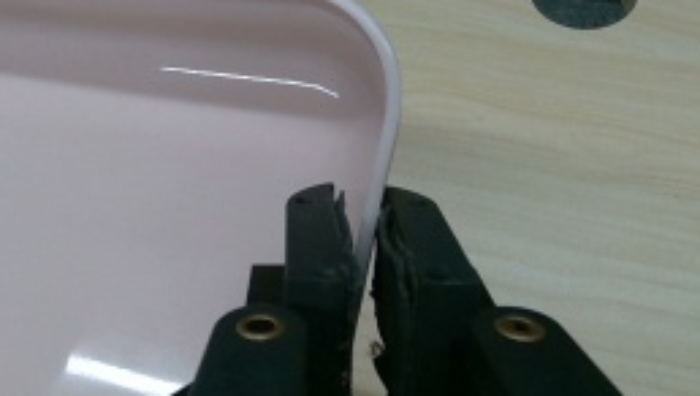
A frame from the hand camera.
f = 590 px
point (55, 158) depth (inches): 7.2
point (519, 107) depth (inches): 10.9
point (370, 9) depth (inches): 12.3
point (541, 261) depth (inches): 9.6
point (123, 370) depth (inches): 6.3
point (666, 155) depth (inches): 10.2
